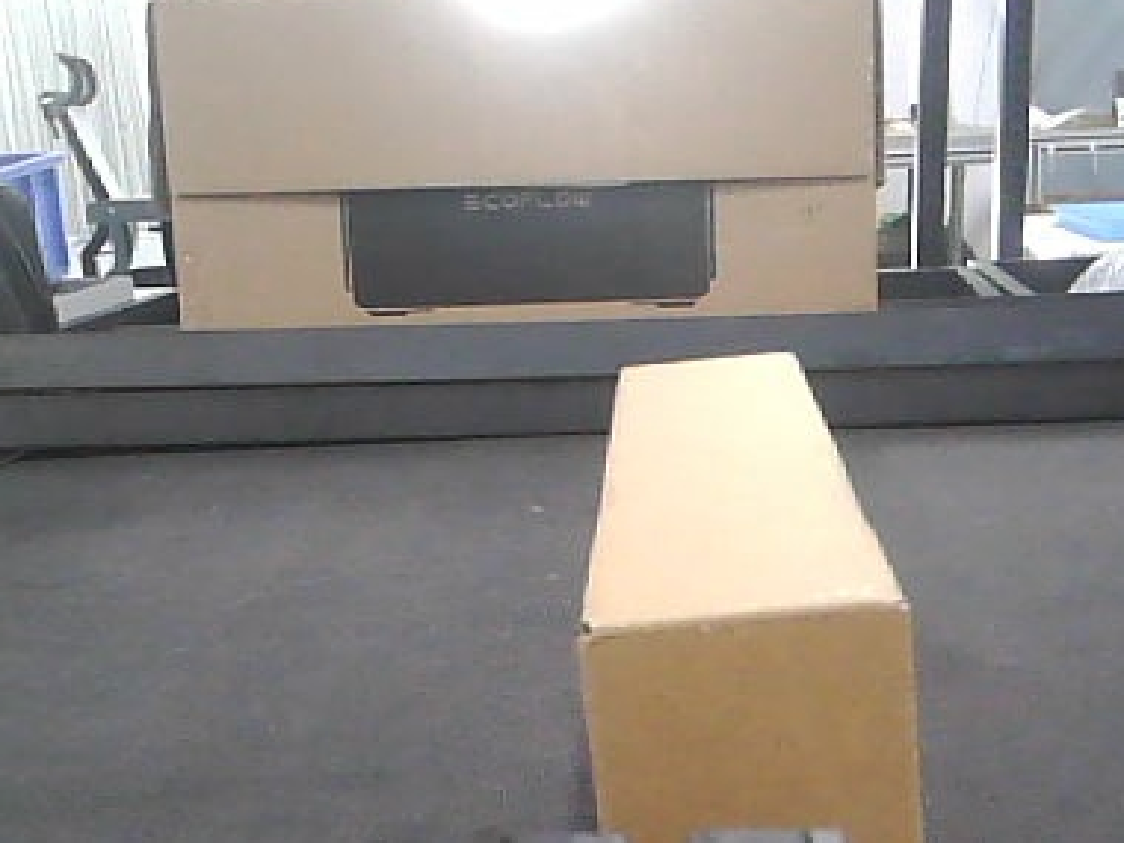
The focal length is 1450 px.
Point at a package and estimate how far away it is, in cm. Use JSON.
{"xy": [740, 655], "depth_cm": 24.2}
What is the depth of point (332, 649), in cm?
63.3
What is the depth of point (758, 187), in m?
0.951
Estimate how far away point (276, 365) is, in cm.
96.2
